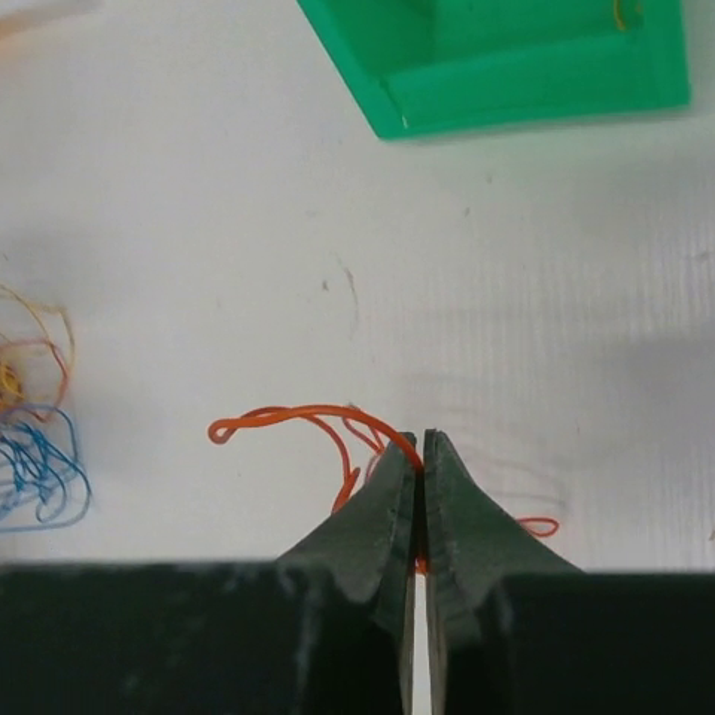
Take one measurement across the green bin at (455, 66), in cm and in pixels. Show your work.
Actual size ≈ 12.1 cm
Edges: (338, 70), (687, 70)
Size in pixels = 687 - 338 = 349 px
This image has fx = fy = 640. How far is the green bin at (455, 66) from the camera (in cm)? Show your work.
Distance from the camera = focal length · actual size / size in pixels = 640 · 12.1 / 349 = 22.2 cm
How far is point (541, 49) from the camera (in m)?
0.21
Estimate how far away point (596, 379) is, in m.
0.26
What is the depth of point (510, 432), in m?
0.28
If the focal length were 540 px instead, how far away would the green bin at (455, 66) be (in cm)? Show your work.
Distance from the camera = focal length · actual size / size in pixels = 540 · 12.1 / 349 = 18.7 cm
